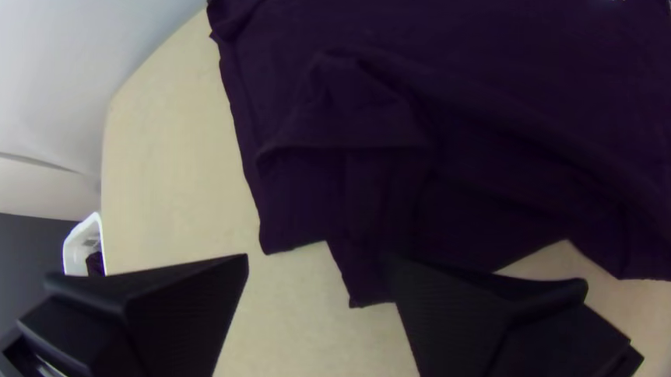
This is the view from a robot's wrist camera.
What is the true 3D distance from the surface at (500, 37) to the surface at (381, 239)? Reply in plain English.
My estimate is 16.6 centimetres.
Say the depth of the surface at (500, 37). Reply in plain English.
Looks like 14.3 centimetres.
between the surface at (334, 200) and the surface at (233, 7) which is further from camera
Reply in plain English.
The surface at (233, 7) sits farther back.
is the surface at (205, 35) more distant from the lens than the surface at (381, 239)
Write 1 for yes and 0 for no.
1
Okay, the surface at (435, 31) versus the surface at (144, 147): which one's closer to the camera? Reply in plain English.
The nearer one is the surface at (435, 31).
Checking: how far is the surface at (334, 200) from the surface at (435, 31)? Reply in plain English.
Straight line: 14.2 centimetres.
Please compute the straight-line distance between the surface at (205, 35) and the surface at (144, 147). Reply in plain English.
My estimate is 16.3 centimetres.
